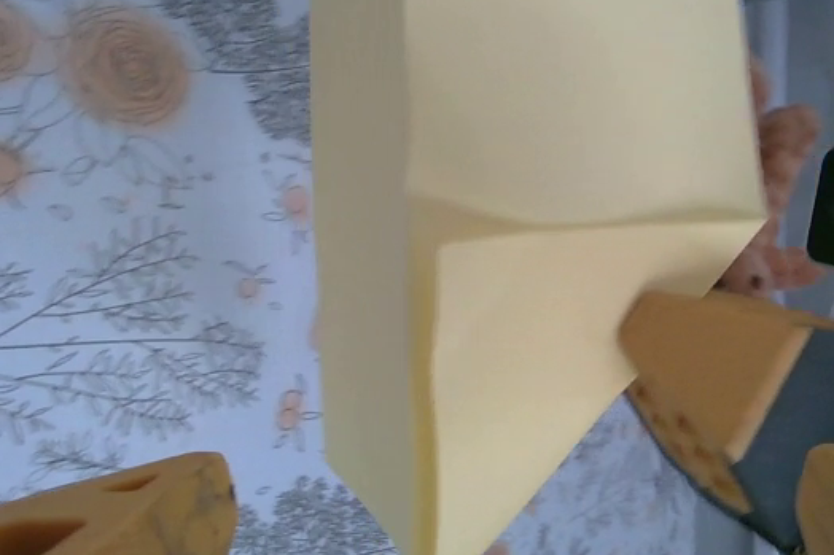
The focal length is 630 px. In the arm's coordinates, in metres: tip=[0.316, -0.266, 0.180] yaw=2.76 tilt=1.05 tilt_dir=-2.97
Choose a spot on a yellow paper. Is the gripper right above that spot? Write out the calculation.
Yellow paper: at (535, 150)
Where the gripper would land: (59, 378)
Offset right in the image ≈ 0.042 m
Offset up in the image ≈ 0.058 m
Image right, in the arm's axes = (cos(yaw), sin(yaw)) = (cos(2.76), sin(2.76)) = (-0.928, 0.372)
Image up, in the arm's axes = (-sin(yaw), cos(yaw)) = (-0.372, -0.928)
Move = offset right * image right + offset up * image up = 0.042 * (-0.928, 0.372) + 0.058 * (-0.372, -0.928) = (-0.061, -0.038) m
Target = tip + move = (0.316, -0.266) + (-0.061, -0.038) = (0.255, -0.304) m
Distance to move = sqrt((-0.061)^2 + (-0.038)^2) = 0.072 m
Lined up (within 0.02 m)? 0.072 >= 0.02, so no
